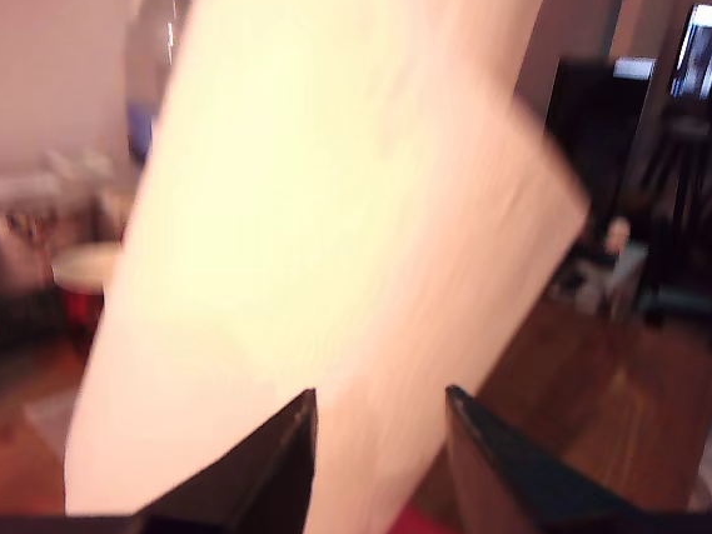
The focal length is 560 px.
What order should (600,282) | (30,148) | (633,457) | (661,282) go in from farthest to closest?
(661,282) → (600,282) → (30,148) → (633,457)

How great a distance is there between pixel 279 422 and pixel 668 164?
8.251 feet

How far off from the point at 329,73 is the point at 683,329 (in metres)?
2.38

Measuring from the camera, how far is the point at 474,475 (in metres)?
0.11

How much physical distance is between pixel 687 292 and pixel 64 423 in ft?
7.36

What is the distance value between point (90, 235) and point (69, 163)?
156mm

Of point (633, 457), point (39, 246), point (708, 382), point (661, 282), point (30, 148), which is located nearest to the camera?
point (633, 457)

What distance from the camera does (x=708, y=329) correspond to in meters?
2.10

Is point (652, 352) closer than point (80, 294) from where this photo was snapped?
No

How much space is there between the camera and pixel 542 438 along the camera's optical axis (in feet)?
1.50

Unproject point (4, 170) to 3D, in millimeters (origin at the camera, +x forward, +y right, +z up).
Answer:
(592, -362, 99)

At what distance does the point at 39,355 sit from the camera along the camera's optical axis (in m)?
0.50

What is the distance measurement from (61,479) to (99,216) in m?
0.26

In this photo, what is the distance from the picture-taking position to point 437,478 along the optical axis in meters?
0.41

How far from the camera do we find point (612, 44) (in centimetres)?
221.0

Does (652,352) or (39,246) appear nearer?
(39,246)

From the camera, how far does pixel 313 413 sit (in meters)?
0.12

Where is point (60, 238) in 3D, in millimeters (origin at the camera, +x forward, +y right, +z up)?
(509, -262, 25)

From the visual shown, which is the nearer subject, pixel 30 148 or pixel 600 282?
pixel 30 148

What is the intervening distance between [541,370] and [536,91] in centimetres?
148.8

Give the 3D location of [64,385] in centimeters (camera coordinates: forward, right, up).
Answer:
(46.7, -23.9, -9.8)

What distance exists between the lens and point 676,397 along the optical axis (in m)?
0.53

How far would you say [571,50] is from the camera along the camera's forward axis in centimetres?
192.2
